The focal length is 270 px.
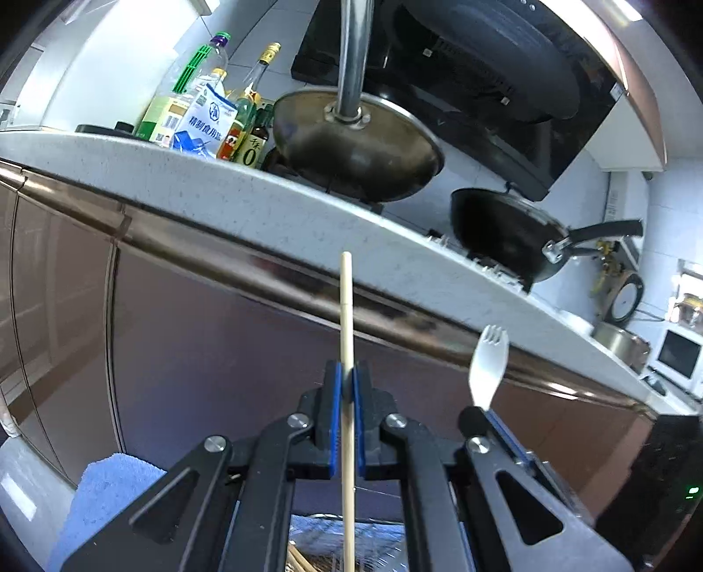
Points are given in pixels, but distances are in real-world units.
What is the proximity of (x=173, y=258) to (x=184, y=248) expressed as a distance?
0.040ft

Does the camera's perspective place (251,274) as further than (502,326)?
No

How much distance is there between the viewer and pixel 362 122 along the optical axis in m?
0.297

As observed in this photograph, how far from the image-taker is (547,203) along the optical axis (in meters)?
0.768

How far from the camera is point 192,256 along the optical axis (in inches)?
6.65

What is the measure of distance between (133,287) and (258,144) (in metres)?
0.545

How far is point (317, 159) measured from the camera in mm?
384

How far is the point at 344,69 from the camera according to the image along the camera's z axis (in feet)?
0.713

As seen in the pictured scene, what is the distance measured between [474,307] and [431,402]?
0.094 meters

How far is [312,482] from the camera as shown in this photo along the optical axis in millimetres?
236

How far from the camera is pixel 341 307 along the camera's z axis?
130 mm

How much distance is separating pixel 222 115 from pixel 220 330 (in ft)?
1.407

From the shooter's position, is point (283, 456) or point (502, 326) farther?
point (502, 326)

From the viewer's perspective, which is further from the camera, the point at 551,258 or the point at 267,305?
the point at 551,258

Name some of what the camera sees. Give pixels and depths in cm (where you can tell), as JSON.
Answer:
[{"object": "wooden chopstick", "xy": [346, 317], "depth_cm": 12.9}, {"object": "blue cloth", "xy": [106, 497]}, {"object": "spork", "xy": [489, 365], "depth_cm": 13.9}]

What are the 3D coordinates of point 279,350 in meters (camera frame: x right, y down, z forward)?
(-0.051, 0.040, 0.194)

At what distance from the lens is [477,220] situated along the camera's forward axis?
0.479 meters

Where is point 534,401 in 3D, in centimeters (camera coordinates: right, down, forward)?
(22.0, 12.4, 24.6)
